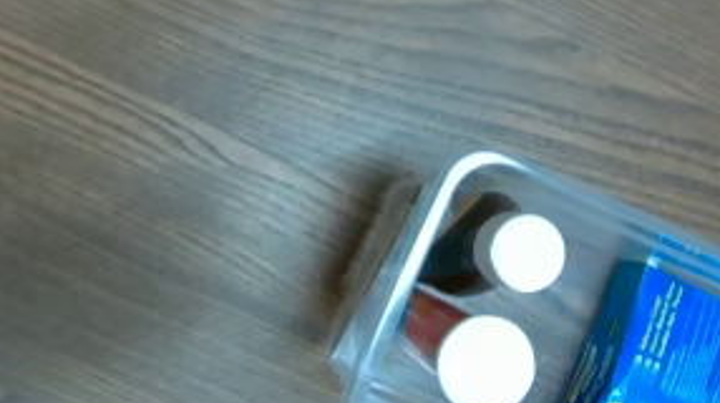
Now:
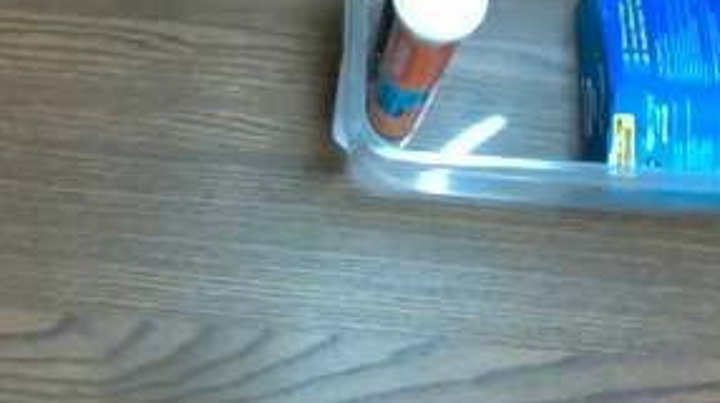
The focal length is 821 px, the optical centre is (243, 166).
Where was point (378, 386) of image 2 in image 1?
out of view
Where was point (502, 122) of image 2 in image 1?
hidden
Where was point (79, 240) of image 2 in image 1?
[46, 324]
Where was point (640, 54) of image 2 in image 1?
[653, 360]
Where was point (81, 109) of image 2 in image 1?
[91, 189]
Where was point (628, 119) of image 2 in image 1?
out of view
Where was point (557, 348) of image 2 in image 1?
out of view
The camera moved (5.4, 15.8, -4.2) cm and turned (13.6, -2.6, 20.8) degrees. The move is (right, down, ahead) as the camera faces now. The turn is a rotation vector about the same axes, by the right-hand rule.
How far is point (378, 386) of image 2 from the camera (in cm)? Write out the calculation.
Same point in image 1: out of view, so can't triangulate
Depth ~ 39.8 cm
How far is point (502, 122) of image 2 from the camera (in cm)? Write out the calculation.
Same point in image 1: hidden, so can't triangulate
Depth ~ 43.4 cm
